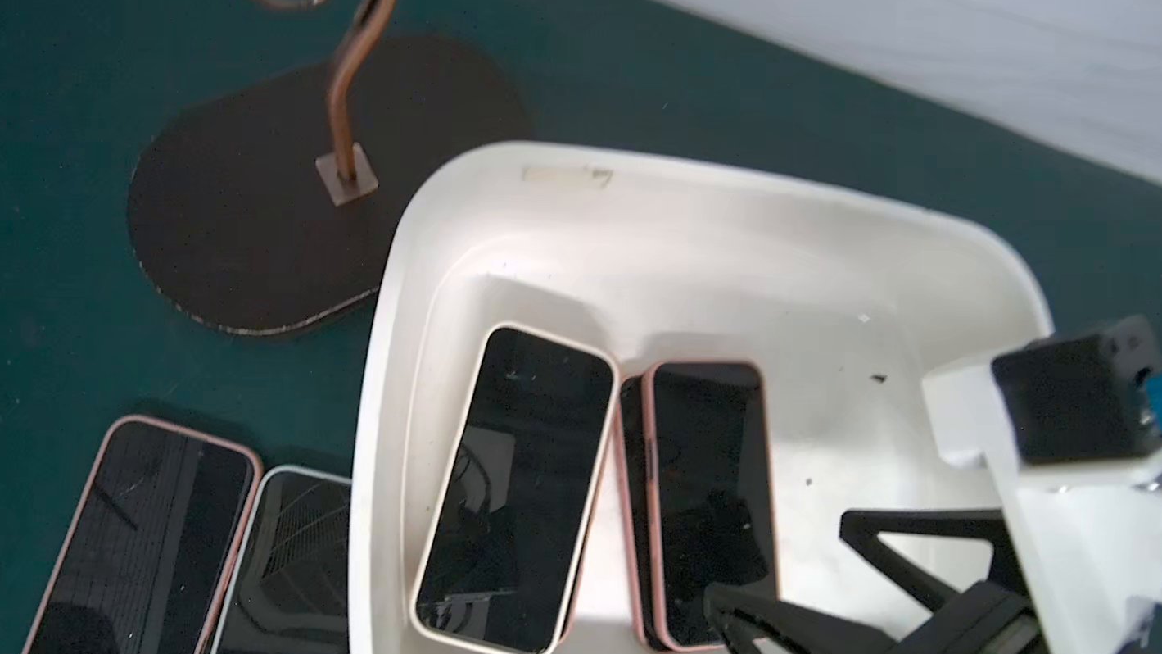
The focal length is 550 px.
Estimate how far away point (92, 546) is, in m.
0.267
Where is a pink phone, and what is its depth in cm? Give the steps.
Position in the image: (129, 606)
Edges: (52, 570), (211, 629)
Size in the image = sqrt((211 - 52)^2 + (629 - 570)^2) = 170 px
True size: about 7.9 cm
Depth = focal length * true size / size in the image = 550 * 7.9 / 170 = 25.6 cm
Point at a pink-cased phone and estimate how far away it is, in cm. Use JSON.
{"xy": [134, 418], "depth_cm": 27.4}
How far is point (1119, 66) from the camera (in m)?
0.364
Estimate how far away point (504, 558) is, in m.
0.268
